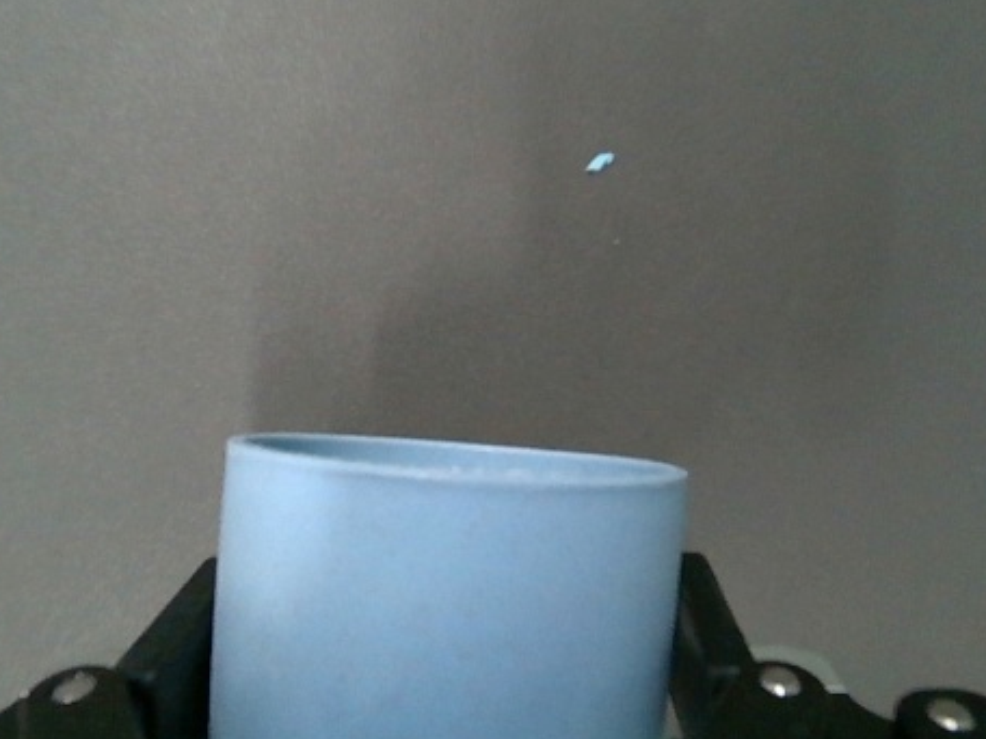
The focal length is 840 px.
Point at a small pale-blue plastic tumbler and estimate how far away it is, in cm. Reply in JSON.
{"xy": [446, 621], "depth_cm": 10.4}
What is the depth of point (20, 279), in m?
0.199
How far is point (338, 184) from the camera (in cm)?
20.8
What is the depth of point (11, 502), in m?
0.193
